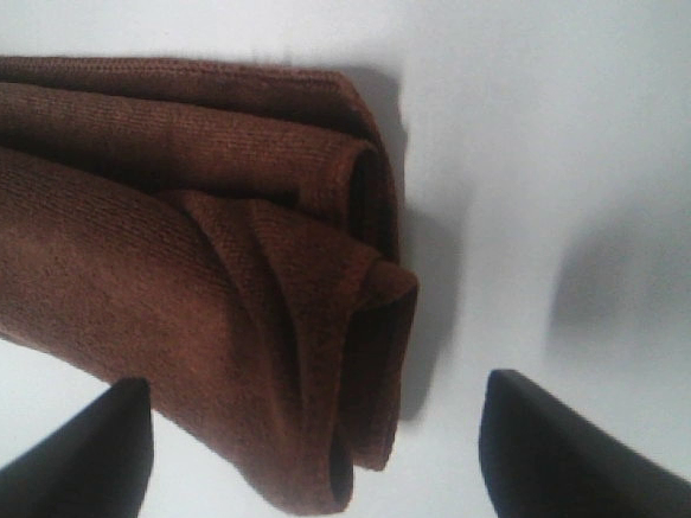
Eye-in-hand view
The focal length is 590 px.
required lateral move for the towel seen at 176,224 ... Left.
fingertip advance needed to reach the towel seen at 176,224 ... 3.4 cm.
